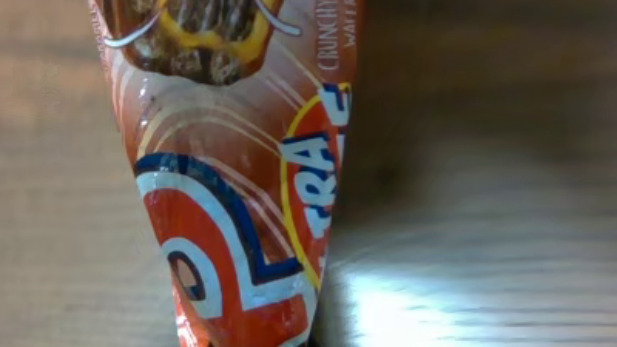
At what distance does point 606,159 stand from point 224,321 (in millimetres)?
77

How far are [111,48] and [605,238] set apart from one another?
0.319ft

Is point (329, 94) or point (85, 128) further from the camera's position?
point (85, 128)

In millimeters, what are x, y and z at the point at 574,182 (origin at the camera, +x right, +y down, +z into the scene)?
(51, 2, 102)

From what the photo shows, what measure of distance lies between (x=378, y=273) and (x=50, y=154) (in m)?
0.084

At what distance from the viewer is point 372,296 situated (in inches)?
4.51

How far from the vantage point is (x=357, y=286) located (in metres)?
0.114

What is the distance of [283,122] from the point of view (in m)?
0.070

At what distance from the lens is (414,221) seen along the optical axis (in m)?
0.109

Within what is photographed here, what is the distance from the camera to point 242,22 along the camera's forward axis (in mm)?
66

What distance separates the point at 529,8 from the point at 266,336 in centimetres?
7.4

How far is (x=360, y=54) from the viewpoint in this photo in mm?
102

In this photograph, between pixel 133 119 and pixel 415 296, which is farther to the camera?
pixel 415 296

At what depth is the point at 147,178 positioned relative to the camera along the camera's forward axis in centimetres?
7.1

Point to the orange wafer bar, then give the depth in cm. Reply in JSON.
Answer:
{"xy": [225, 202], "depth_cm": 6.9}

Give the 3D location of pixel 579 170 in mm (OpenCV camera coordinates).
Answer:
(51, -1, 101)

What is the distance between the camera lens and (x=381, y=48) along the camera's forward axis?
101 millimetres

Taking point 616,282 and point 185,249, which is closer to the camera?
point 185,249
